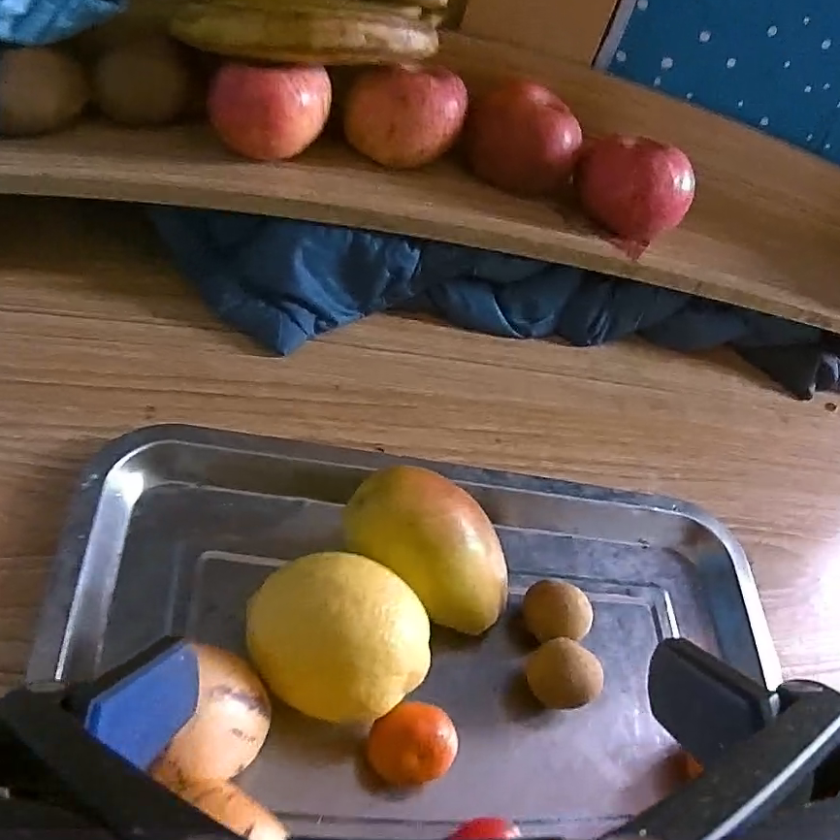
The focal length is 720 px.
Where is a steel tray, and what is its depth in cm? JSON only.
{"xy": [182, 517], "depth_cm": 28.3}
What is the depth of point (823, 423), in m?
0.458
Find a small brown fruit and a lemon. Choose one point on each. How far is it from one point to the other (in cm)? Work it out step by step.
Small brown fruit: at (565, 675), depth ≈ 26.1 cm
Lemon: at (333, 627), depth ≈ 21.9 cm
Offset across the image ≈ 8.7 cm
Depth offset = 26.1 - 21.9 = 4.2 cm
Total distance = √(offset across the image² + depth offset²) = √(8.7² + 4.2²) = 9.7 cm
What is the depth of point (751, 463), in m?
0.405
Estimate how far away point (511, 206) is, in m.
0.385
